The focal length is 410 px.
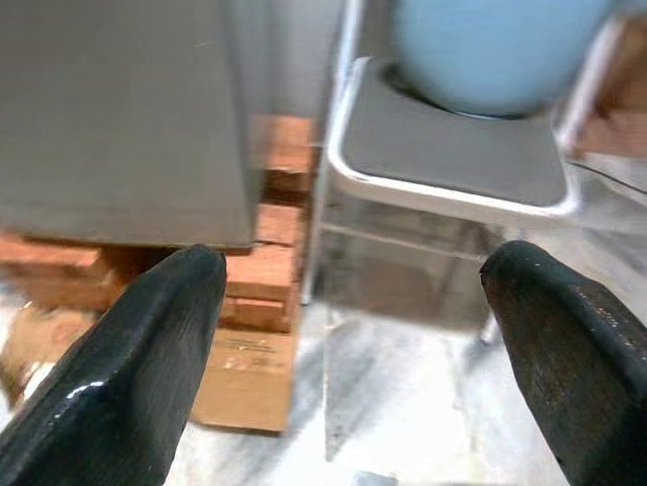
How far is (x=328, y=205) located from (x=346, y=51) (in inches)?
11.14

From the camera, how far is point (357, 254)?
990 millimetres

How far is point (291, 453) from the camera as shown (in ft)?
2.465

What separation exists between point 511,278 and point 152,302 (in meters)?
0.073

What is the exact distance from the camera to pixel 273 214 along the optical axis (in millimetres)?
812

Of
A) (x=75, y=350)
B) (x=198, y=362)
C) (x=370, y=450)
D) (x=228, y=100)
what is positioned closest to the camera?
(x=75, y=350)

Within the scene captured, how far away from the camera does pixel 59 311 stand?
87.5cm

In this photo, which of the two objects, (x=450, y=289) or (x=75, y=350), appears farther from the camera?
(x=450, y=289)

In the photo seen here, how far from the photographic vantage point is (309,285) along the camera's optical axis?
2.926ft

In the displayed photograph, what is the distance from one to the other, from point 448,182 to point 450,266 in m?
0.433

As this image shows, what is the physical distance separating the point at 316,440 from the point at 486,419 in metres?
0.336

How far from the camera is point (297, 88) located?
0.969 meters

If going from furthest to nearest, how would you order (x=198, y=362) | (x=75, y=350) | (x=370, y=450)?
1. (x=370, y=450)
2. (x=198, y=362)
3. (x=75, y=350)

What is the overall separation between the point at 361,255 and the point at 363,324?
0.175 m

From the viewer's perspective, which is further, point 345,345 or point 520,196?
point 345,345

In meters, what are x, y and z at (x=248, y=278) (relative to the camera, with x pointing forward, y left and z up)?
(0.735, 0.135, -0.073)

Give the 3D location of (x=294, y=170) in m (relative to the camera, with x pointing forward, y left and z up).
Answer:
(0.865, 0.061, 0.143)

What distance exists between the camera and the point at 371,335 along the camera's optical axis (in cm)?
88.2

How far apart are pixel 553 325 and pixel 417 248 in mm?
951

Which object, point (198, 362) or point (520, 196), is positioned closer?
point (198, 362)

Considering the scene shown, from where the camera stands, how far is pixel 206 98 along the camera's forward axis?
0.475m

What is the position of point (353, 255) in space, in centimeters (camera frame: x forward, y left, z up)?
(99.0, -7.2, -4.2)

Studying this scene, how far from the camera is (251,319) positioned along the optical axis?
2.725 ft
